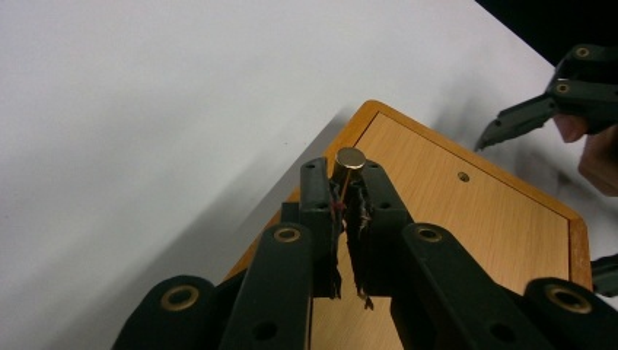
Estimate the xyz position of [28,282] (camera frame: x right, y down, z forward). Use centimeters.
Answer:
(-8.3, 3.2, 9.3)

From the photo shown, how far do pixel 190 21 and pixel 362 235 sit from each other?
0.15 metres

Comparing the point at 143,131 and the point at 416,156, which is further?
the point at 416,156

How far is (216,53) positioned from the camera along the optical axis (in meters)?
0.17

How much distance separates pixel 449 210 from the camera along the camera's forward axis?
0.13 meters

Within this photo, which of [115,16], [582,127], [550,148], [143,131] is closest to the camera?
[143,131]

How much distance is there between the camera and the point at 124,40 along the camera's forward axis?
0.477ft

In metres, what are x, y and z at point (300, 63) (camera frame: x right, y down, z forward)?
(-0.005, -0.066, 0.187)

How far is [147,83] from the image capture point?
0.14 metres

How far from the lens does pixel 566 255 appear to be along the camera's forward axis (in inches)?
5.00

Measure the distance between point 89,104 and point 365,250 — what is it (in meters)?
0.12

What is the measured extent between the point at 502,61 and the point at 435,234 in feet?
1.06

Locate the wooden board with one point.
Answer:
(467, 212)

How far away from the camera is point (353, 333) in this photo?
0.304 feet

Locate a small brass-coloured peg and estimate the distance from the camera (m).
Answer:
(350, 158), 0.083 m

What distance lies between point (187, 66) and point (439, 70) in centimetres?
19.3

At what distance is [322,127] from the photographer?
0.17 m

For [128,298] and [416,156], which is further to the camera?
[416,156]

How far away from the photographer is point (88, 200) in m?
0.11
